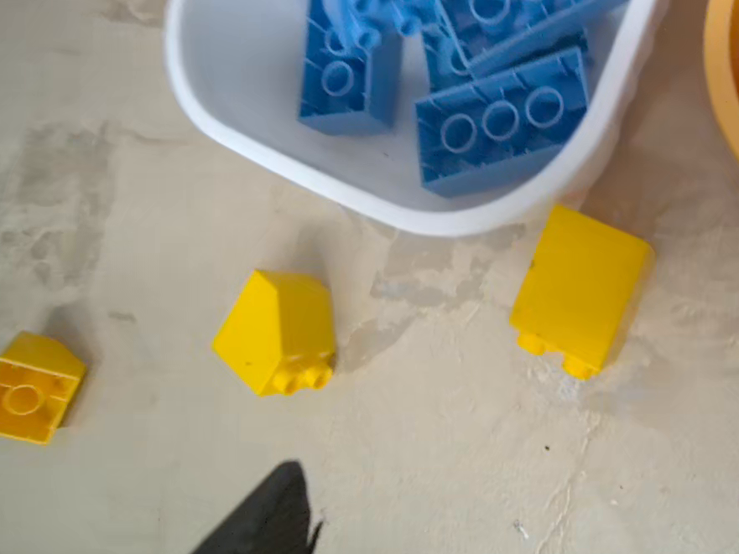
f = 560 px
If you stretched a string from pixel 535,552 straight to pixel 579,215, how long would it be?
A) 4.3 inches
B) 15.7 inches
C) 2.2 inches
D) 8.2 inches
A
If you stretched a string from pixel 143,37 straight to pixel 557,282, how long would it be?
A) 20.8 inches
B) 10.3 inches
B
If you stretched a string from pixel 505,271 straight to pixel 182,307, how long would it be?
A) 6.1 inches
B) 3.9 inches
A
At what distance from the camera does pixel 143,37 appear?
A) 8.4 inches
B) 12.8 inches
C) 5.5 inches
B
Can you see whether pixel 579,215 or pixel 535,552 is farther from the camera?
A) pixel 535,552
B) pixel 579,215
A
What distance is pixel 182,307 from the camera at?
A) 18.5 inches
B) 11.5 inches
B
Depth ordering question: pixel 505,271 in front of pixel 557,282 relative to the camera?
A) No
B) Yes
A
